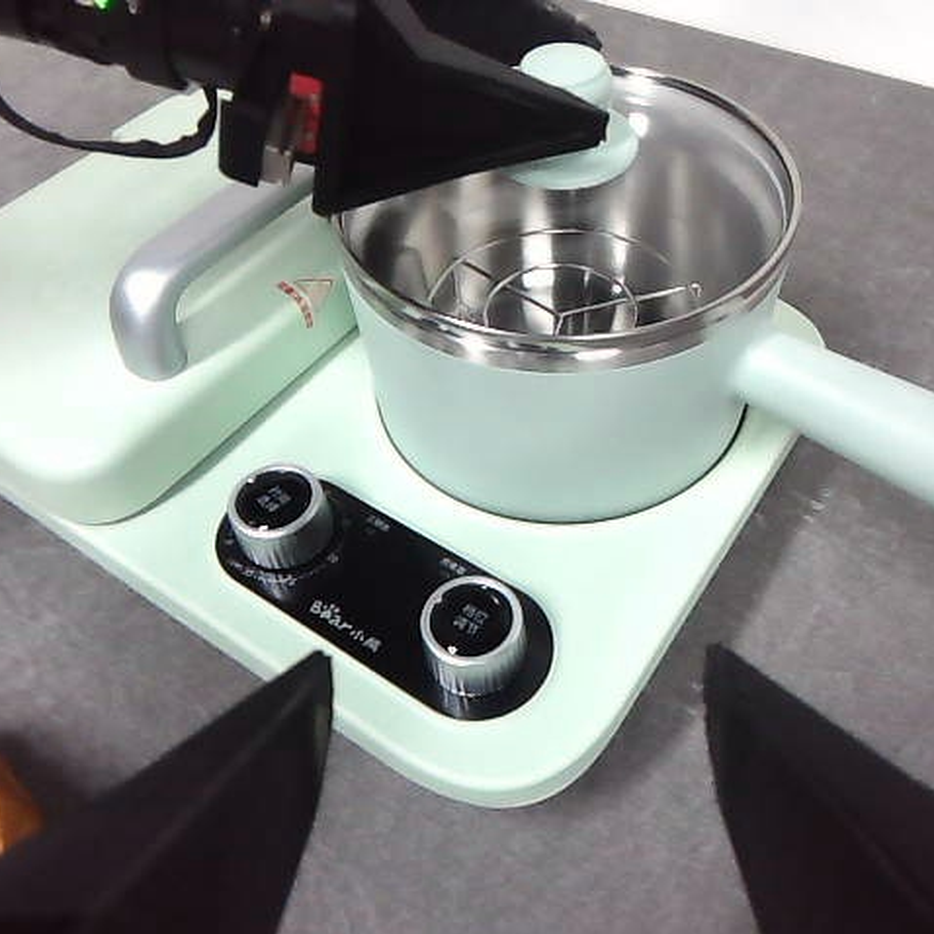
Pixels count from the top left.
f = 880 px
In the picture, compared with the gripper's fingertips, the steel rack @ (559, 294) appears higher.
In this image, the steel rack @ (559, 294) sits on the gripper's right.
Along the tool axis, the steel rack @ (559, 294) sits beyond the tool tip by 26.0cm.
